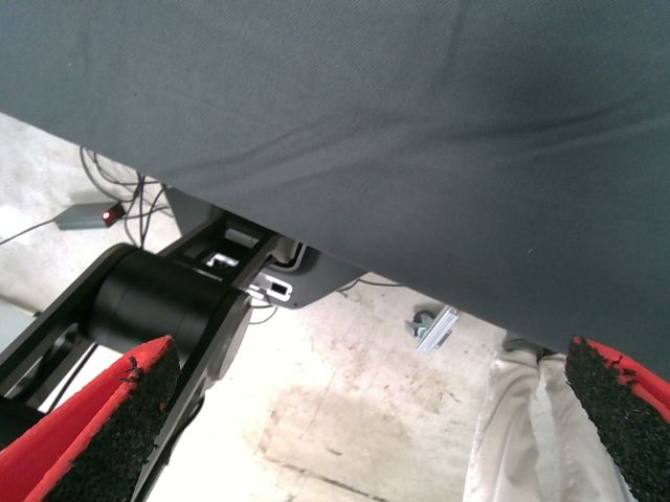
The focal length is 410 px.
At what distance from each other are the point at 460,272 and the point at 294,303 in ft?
2.769

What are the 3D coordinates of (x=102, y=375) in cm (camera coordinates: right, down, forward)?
(-4.6, 2.3, 7.7)

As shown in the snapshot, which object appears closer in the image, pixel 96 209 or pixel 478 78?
pixel 478 78

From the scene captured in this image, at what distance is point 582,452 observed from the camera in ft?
2.947

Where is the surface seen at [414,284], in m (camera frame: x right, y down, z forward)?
(0.033, 0.011, 0.174)

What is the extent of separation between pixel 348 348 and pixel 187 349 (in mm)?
1143

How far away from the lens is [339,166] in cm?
14.9

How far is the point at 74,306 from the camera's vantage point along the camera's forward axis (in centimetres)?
41.1

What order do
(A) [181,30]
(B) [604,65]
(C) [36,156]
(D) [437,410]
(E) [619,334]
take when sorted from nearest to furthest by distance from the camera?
(B) [604,65] → (A) [181,30] → (E) [619,334] → (C) [36,156] → (D) [437,410]

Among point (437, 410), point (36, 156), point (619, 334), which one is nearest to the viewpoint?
point (619, 334)

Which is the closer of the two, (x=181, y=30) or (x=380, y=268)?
(x=181, y=30)

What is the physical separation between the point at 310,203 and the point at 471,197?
61 mm

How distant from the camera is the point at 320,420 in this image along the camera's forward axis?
1863 mm

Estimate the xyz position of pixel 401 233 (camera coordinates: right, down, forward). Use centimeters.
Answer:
(2.5, -1.0, 16.0)

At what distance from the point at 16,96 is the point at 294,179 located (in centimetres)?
11.9

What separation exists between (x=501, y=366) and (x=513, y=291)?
117.4cm

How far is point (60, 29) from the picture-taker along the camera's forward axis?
0.142 metres

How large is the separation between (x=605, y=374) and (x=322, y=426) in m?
1.971

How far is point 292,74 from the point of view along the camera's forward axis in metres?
0.134

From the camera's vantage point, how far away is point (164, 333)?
0.432 m

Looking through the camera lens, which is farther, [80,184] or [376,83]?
[80,184]

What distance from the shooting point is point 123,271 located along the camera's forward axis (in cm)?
44.8

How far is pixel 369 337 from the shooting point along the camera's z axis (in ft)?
4.794
